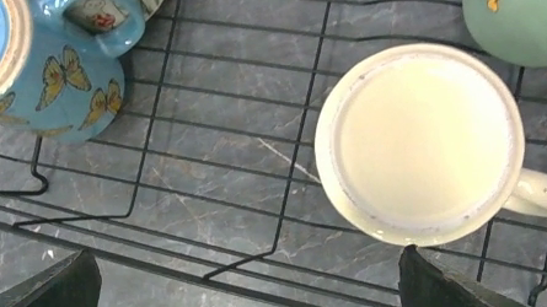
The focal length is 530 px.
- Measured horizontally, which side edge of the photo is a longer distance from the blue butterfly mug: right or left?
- right
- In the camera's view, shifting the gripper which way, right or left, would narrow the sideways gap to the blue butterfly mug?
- left
